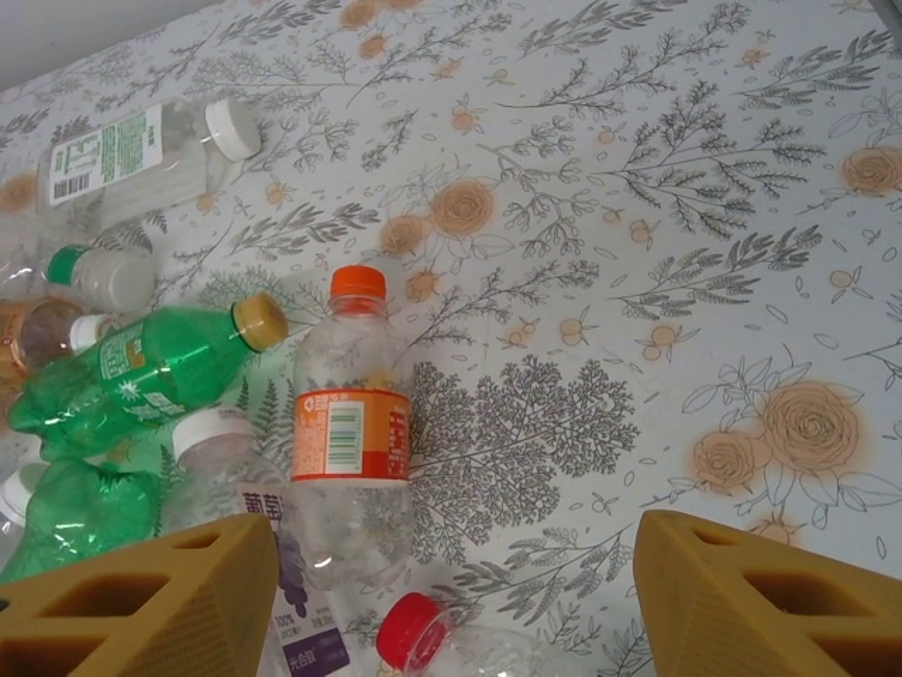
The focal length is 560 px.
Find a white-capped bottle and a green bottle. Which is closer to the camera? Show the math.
White-capped bottle: at (151, 161), depth ≈ 36.8 cm
Green bottle: at (164, 367), depth ≈ 29.5 cm
Depths: 29.5 < 36.8
Closer: green bottle
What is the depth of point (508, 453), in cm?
28.9
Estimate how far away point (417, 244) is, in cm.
34.4
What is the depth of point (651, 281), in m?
0.299
